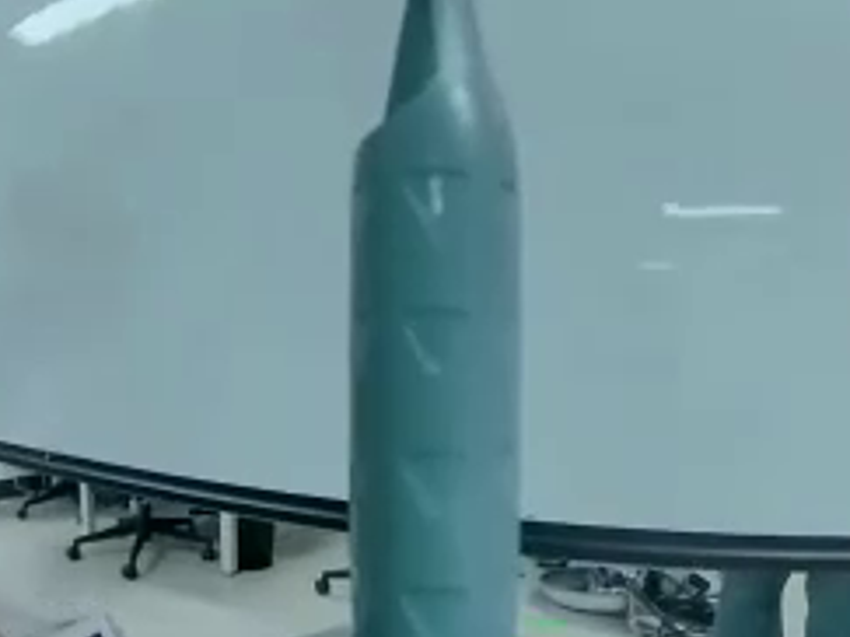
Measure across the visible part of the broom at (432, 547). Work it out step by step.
Actual size: about 2.3 cm
Endpoints: (355, 547), (515, 547)
Apparent size = 515 - 355 = 160 px
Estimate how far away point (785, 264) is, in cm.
24.2
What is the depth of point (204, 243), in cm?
32.1
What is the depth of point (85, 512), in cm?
209.7
